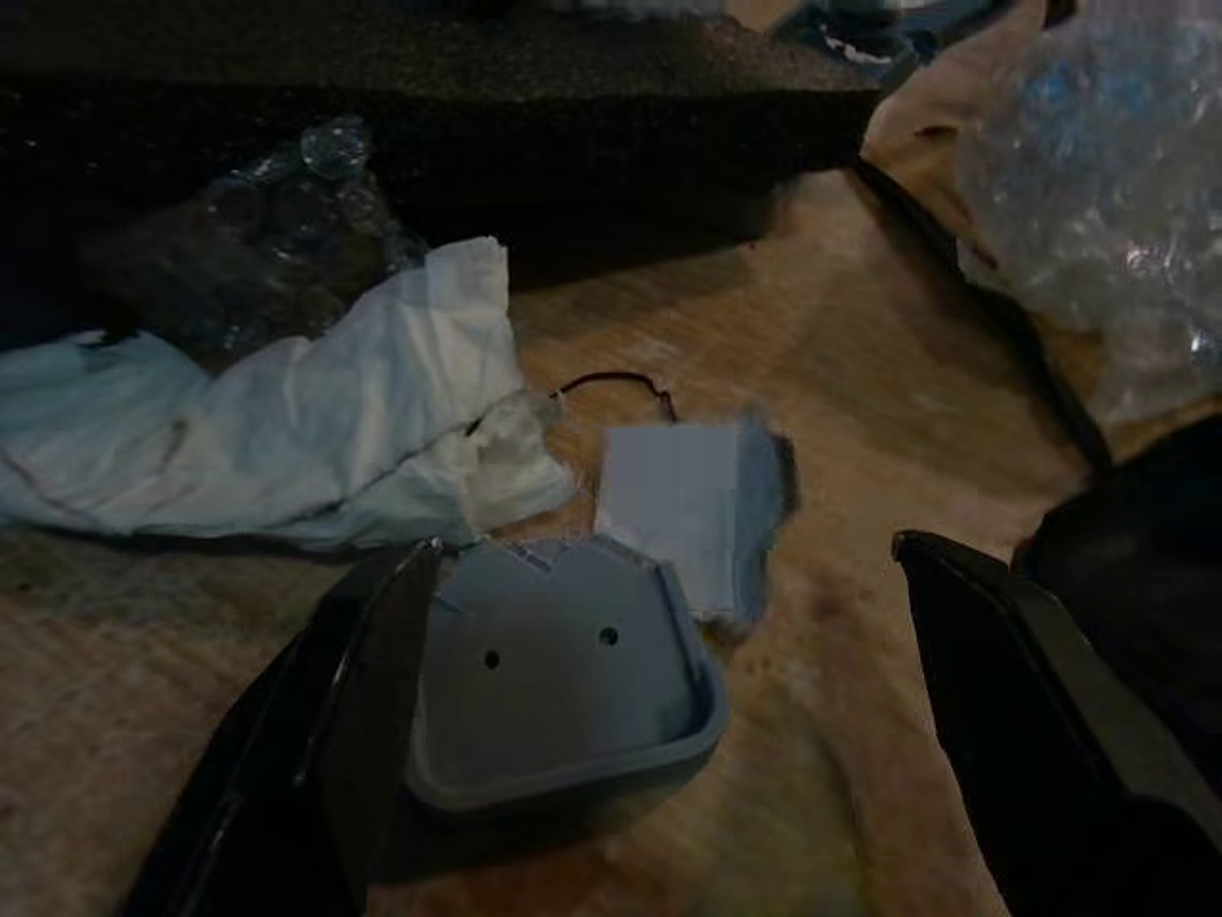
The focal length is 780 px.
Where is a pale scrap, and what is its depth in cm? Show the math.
Position in the image: (686, 503)
Opposite edges: (596, 508), (780, 528)
Size in the image = √((780 - 596)² + (528 - 508)²) = 185 px
Real size ≈ 3.2 cm
Distance = focal length × real size / size in the image = 780 × 3.2 / 185 = 13.5 cm
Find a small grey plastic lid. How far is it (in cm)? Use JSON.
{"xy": [554, 671], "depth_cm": 10.5}
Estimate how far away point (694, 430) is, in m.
0.15
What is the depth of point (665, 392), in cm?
17.1
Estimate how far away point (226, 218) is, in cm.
12.1
